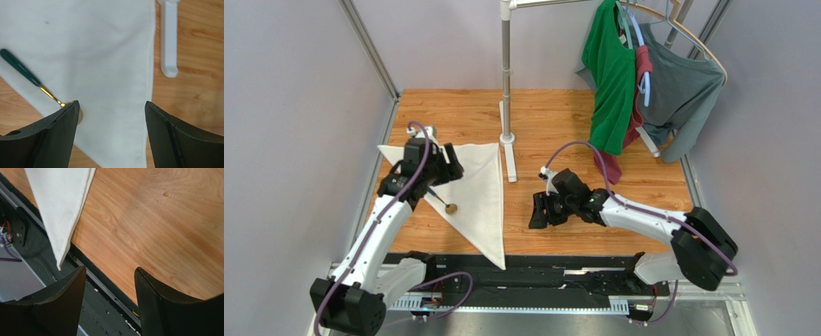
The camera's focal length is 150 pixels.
<question>In this image, is the spoon at pixel (24, 70) less than 10 cm from the tips of the fingers? Yes or no?</question>
<answer>no</answer>
